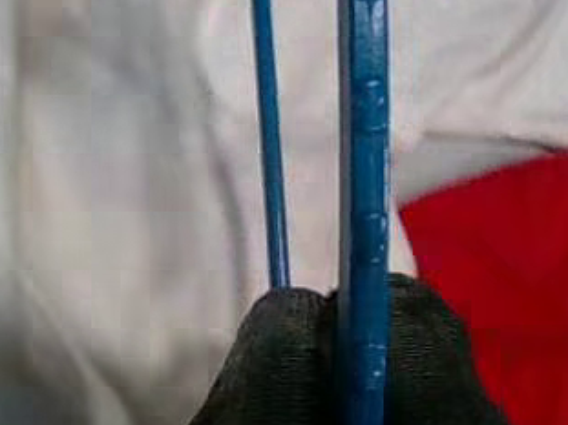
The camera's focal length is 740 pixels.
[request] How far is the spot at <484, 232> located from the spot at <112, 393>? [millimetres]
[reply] Just about 141 mm.
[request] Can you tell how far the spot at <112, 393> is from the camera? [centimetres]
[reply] Approximately 13.8 cm.
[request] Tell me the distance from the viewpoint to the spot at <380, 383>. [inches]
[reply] 2.6 in, roughly.
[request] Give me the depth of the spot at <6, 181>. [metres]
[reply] The camera is 0.133 m from the spot at <6, 181>.
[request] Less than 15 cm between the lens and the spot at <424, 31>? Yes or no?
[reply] no
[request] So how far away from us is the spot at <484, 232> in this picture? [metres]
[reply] The depth is 0.237 m.
